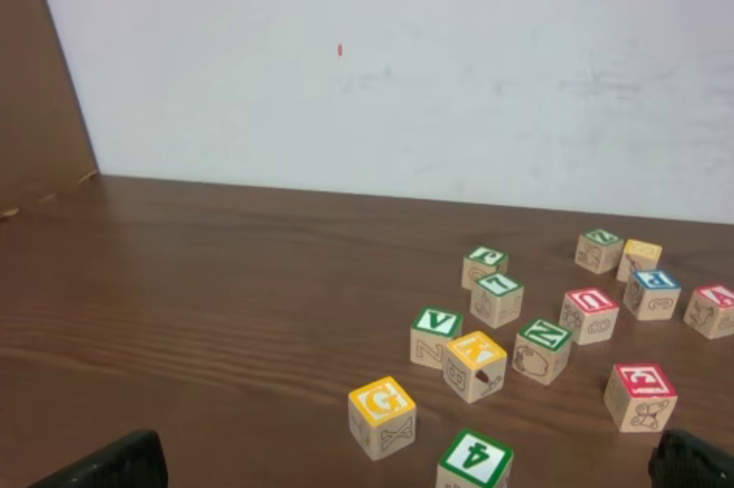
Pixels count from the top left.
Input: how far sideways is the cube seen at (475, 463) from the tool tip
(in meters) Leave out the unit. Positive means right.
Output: +0.036
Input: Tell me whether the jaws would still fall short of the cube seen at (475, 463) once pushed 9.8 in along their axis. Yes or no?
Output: No
